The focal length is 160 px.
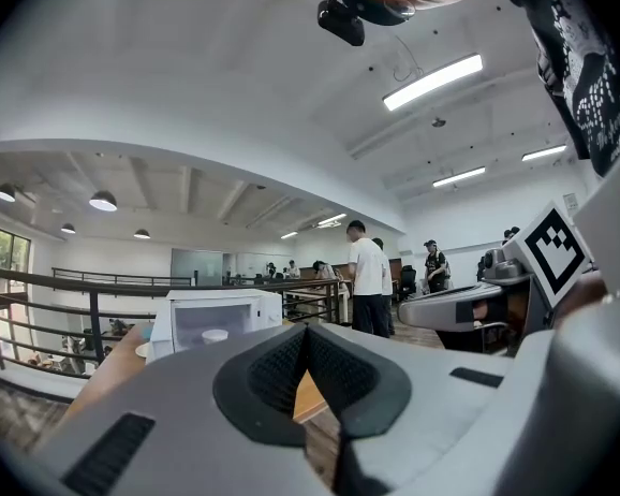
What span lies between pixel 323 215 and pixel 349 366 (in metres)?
5.185

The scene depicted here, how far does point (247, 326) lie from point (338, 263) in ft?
15.932

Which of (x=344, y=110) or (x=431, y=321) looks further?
(x=344, y=110)

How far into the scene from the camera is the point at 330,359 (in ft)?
0.264

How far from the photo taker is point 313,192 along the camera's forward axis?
2072mm

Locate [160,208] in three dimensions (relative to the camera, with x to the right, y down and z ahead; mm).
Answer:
(-4537, -1193, 3790)

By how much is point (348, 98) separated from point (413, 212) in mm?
3747

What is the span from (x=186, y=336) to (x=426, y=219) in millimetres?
5416

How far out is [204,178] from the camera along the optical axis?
3252 mm

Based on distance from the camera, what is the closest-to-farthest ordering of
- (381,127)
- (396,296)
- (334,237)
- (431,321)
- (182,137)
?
(431,321) < (182,137) < (381,127) < (396,296) < (334,237)

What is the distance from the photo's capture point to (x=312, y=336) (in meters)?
0.097

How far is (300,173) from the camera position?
1976mm

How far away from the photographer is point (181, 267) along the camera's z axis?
4.128 metres

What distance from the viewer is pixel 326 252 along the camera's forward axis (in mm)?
5405

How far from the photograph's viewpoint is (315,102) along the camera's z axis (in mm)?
1913

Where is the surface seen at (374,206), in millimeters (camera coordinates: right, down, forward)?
(1369, -871, 3239)

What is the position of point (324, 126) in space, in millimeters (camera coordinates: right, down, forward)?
(252, -2052, 2349)

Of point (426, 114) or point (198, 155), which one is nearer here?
point (198, 155)

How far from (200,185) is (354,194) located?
365.2cm

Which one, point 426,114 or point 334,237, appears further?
point 334,237

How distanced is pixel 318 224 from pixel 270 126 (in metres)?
3.591

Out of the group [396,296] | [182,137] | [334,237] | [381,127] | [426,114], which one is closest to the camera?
[182,137]

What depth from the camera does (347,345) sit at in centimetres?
7.4
